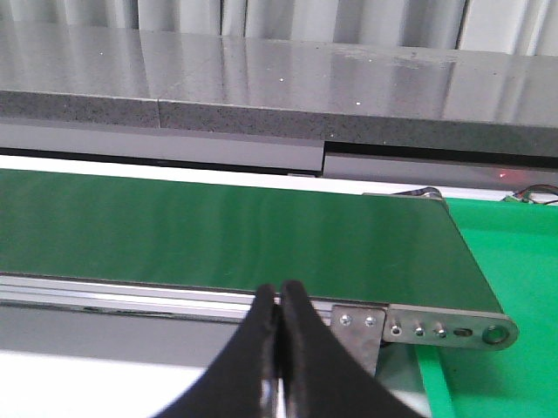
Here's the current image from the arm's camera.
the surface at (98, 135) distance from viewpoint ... 23.5 inches
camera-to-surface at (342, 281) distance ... 11.5 inches
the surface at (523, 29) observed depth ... 41.7 inches
